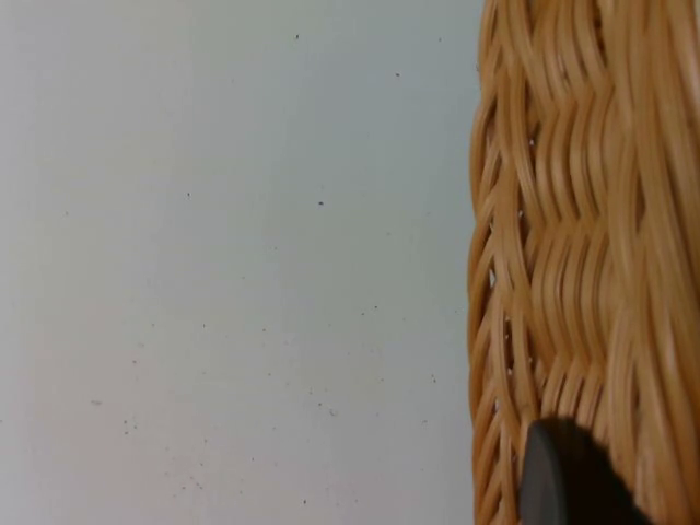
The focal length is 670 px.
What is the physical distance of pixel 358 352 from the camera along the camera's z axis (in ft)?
0.883

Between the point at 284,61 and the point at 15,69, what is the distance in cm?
9.6

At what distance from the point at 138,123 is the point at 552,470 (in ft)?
0.648

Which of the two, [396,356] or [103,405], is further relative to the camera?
[396,356]

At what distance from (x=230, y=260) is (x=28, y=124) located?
0.081 m

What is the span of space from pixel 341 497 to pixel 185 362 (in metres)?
0.081

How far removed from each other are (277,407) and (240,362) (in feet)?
0.074

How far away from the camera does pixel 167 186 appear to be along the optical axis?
24.5 cm

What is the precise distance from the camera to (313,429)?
0.260 m

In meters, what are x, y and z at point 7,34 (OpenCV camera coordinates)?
(-0.117, -0.081, 0.228)

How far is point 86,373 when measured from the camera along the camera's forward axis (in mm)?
230

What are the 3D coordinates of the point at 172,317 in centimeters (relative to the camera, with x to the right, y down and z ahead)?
(-6.6, 1.6, 24.2)

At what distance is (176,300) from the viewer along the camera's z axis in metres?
0.243

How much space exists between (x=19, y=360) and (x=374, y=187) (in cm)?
14.5

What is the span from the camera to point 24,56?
0.753ft

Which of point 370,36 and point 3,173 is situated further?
point 370,36

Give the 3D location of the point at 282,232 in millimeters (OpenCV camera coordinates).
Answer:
(-28, -16, 260)

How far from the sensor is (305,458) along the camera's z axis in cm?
25.8

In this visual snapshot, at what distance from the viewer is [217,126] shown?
254 millimetres

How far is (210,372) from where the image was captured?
0.808 ft

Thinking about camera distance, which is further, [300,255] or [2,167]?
[300,255]
